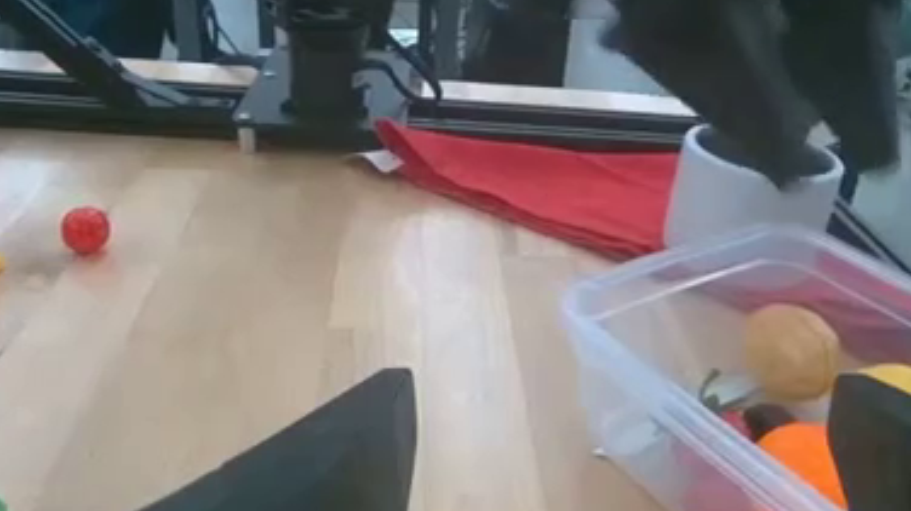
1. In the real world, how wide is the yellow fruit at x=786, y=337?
That'd be about 4.3 cm.
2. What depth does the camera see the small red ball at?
Around 42.8 cm.
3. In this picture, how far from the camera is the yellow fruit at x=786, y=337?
Around 37.1 cm.
